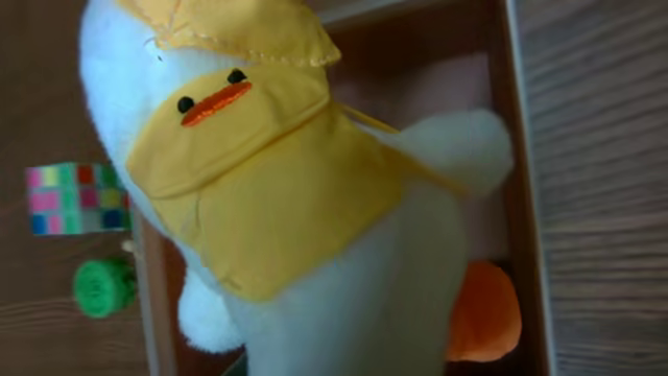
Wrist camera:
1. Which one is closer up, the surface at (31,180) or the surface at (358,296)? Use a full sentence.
Between the surface at (31,180) and the surface at (358,296), the one closer to the camera is the surface at (358,296).
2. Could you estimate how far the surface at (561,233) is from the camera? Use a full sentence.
The surface at (561,233) lies at roughly 7.6 inches from the camera.
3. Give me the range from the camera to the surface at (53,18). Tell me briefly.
The camera depth at the surface at (53,18) is 14.0 inches.
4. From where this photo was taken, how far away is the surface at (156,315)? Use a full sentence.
Along the camera's viewing axis, the surface at (156,315) is 7.6 inches out.
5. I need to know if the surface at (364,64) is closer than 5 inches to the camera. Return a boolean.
False
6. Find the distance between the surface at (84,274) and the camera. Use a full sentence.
The surface at (84,274) appears at a camera distance of 12.5 inches.
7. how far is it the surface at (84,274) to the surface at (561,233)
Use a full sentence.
distance from the surface at (84,274) to the surface at (561,233) is roughly 15.4 inches
